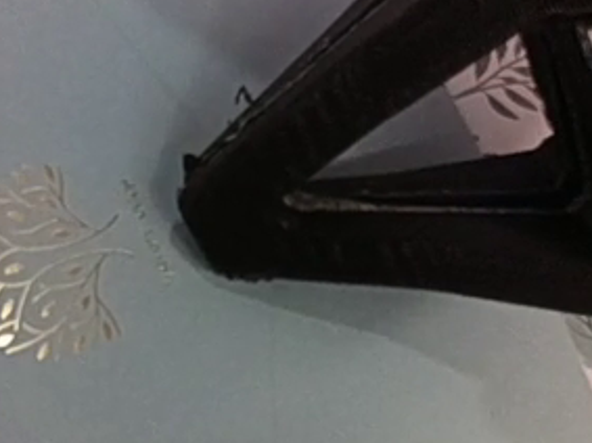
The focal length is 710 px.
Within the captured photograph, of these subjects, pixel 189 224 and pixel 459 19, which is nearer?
pixel 459 19

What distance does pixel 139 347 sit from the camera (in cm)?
10.5

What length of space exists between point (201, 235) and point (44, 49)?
0.152 feet

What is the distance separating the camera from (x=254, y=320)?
0.114 meters

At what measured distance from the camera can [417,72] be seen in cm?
8.2

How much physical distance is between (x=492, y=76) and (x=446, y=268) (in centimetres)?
7.4

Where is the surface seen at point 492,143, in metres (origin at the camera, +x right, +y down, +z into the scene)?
(0.042, -0.017, 0.148)

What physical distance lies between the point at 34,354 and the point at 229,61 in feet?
0.212

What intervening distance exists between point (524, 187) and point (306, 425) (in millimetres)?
50

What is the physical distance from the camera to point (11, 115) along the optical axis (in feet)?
0.367

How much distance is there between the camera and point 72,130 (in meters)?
0.115

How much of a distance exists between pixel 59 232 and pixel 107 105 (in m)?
0.025

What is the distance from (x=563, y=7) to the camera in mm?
72

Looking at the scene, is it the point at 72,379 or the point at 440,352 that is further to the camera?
the point at 440,352

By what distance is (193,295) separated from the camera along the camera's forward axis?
0.112 m

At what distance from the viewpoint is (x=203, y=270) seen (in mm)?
114

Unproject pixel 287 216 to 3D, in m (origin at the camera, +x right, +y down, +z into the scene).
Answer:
(-0.001, -0.001, 0.101)

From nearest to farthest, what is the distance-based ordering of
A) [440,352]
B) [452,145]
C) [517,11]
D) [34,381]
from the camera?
[517,11] < [34,381] < [440,352] < [452,145]

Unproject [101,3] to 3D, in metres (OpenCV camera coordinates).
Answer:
(-0.037, -0.041, 0.127)

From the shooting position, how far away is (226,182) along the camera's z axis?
10.0cm

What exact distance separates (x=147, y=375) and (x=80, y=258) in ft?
0.069

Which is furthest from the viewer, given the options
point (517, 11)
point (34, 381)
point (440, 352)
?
point (440, 352)
